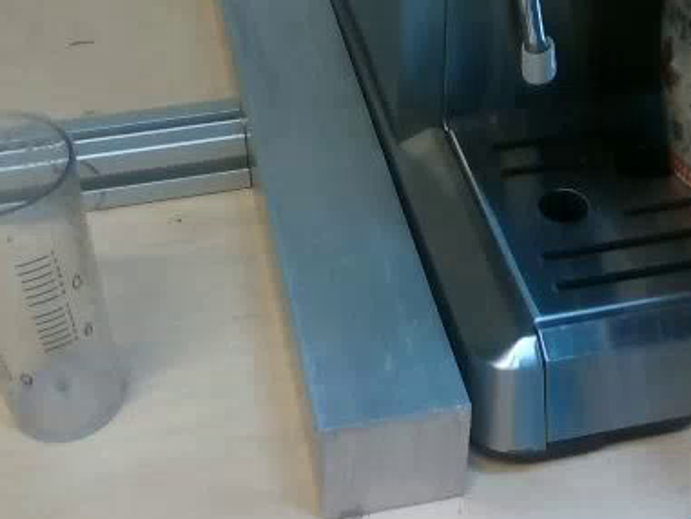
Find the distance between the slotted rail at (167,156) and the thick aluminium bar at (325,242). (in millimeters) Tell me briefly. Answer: I'd say 129 mm.
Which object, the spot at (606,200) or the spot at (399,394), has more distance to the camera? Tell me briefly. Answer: The spot at (606,200), by depth.
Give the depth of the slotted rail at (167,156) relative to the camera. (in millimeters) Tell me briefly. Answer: 501 mm.
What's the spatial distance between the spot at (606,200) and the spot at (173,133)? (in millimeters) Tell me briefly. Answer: Roughly 200 mm.
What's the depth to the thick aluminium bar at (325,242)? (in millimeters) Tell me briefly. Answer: Looks like 401 mm.
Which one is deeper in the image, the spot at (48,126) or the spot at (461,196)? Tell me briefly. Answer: Looks like the spot at (461,196).
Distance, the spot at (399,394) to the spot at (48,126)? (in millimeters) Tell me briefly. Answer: That's roughly 139 mm.
